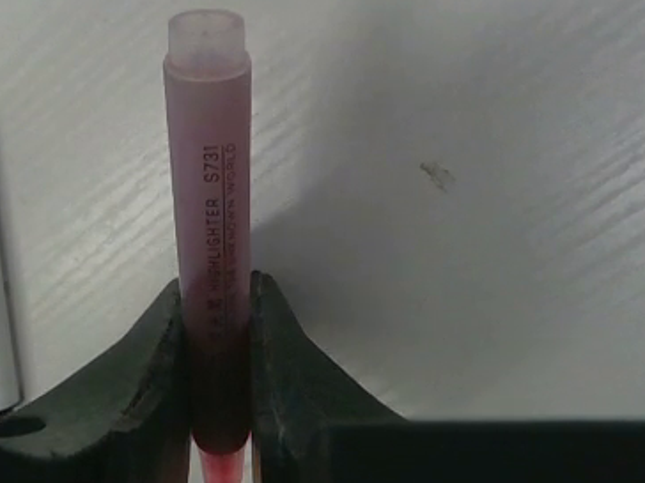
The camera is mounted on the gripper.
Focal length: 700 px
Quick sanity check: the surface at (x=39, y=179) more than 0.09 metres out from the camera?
Yes

